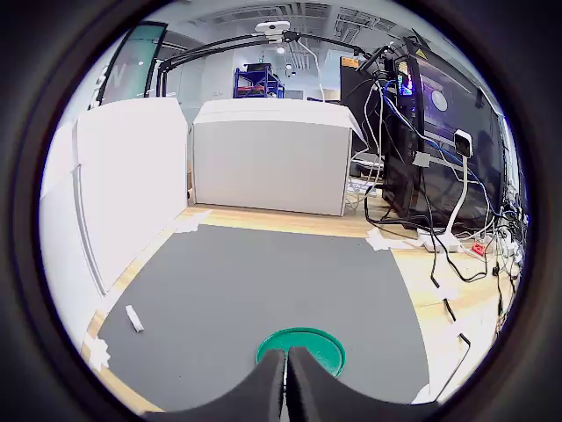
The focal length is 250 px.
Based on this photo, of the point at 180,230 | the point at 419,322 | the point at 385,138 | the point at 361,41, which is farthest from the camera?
the point at 361,41

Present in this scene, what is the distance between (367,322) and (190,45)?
431.5cm

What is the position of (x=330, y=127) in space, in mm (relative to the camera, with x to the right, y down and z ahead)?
(90, -175, 445)

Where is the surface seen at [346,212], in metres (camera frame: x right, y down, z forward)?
(0.139, -0.013, 0.545)

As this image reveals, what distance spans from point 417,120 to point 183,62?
0.571m

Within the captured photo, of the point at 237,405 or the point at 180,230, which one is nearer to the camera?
the point at 237,405

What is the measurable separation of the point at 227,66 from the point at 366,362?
437.6cm

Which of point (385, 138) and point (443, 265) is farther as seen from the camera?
point (385, 138)

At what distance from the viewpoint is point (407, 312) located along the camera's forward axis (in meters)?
0.251

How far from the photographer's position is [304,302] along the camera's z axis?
284 mm

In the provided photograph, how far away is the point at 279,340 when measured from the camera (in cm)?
22.3

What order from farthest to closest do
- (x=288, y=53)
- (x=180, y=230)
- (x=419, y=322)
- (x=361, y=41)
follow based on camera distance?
(x=288, y=53) > (x=361, y=41) > (x=180, y=230) > (x=419, y=322)

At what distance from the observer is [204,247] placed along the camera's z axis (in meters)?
0.387

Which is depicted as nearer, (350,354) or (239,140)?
(350,354)

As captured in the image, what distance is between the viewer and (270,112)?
467mm

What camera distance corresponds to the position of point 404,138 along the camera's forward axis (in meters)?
0.458

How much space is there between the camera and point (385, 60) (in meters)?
0.459

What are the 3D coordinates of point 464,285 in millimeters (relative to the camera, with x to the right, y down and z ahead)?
(309, 115, 274)

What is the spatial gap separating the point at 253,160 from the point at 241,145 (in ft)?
0.132

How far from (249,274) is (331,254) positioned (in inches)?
5.27

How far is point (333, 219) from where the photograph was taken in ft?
1.664

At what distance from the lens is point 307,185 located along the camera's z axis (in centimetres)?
50.5

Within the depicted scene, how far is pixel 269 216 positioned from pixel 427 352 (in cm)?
41.6
